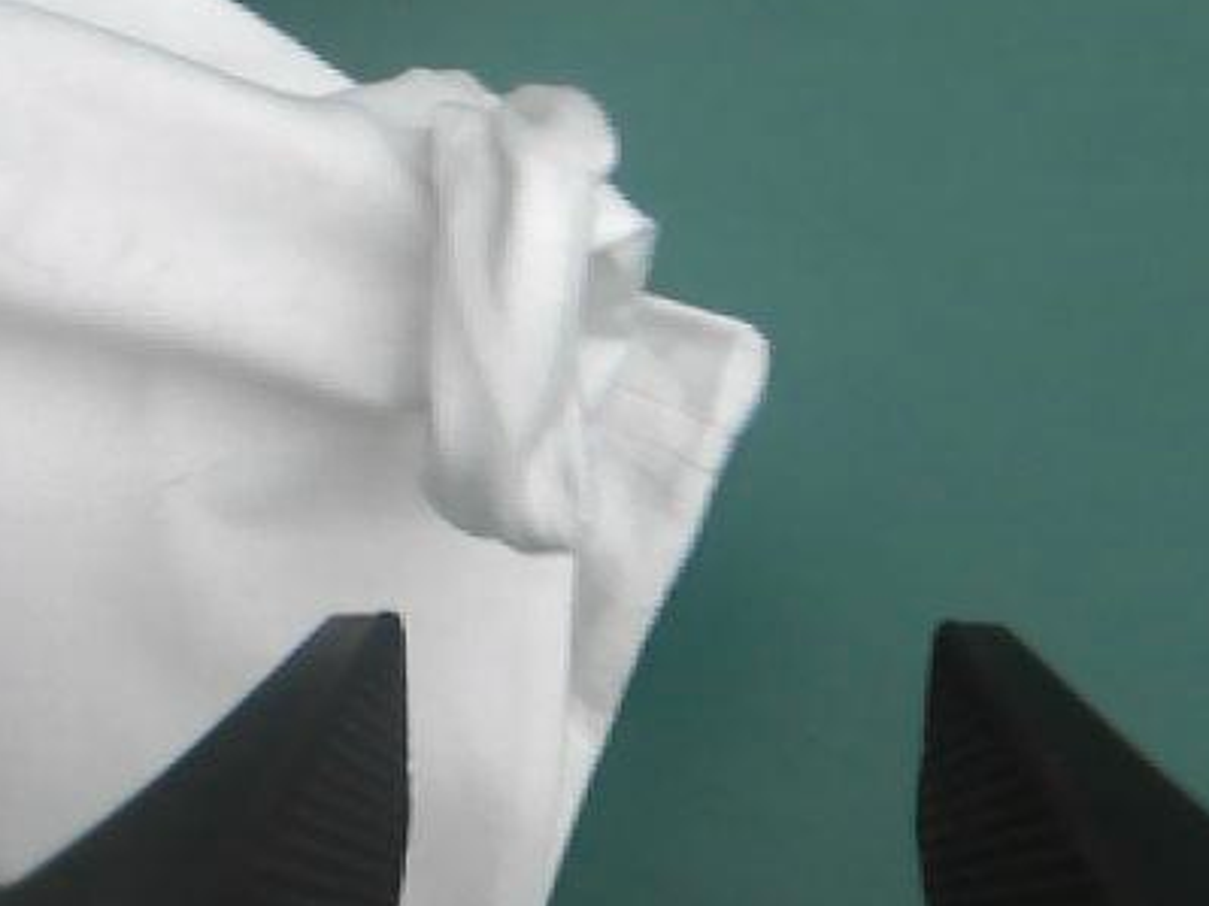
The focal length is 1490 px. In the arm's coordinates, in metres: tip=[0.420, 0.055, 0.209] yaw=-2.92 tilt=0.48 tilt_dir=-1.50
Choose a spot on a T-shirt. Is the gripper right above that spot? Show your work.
T-shirt: pixel (507, 313)
Where the gripper would land: (596, 611)
Gap right in the picture ≈ -0.014 m
Gap up in the picture ≈ 0.038 m
Picture right, in the arm's axes = (cos(yaw), sin(yaw)) = (cos(-2.92), sin(-2.92)) = (-0.976, -0.220)
Picture up, in the arm's axes = (-sin(yaw), cos(yaw)) = (0.220, -0.976)
Move = gap right × picture right + gap up × picture up = -0.014 × (-0.976, -0.220) + 0.038 × (0.220, -0.976) = (0.022, -0.034) m
Goal = tip + move = (0.420, 0.055) + (0.022, -0.034) = (0.442, 0.021) m
Distance to move = √(0.022² + (-0.034)²) = 0.040 m
Lined up (within 0.02 m)? 0.040 ≥ 0.02, so no
